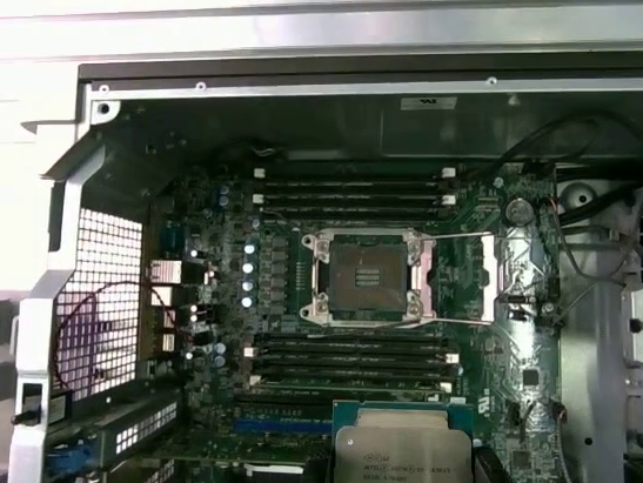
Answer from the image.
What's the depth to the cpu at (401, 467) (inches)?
around 5.6 inches
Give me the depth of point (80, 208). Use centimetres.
around 24.3 centimetres
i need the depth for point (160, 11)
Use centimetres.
around 40.8 centimetres
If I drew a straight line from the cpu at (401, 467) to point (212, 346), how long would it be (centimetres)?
around 24.3 centimetres
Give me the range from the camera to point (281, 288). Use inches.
around 13.9 inches
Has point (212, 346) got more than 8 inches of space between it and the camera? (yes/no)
yes
